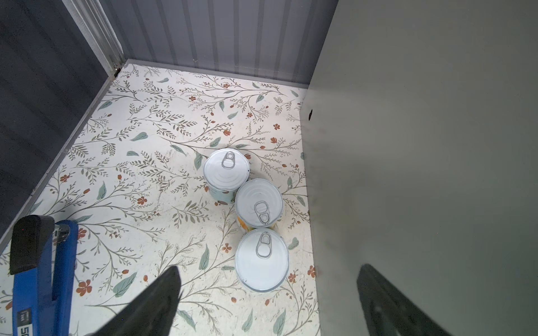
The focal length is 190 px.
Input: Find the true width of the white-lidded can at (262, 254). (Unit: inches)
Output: roughly 2.8 in
